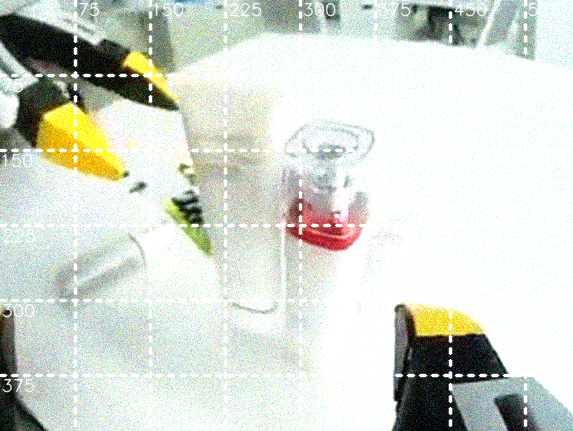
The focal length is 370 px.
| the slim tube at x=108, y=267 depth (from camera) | 29.9 cm |
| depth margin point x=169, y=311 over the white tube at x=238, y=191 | 9.5 cm |
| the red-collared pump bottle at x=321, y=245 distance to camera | 17.9 cm |
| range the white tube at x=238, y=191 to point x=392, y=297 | 17.3 cm |
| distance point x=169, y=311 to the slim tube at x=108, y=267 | 6.9 cm |
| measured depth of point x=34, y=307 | 28.0 cm |
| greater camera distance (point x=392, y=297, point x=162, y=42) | point x=162, y=42 |
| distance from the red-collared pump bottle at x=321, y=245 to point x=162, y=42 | 365.6 cm |
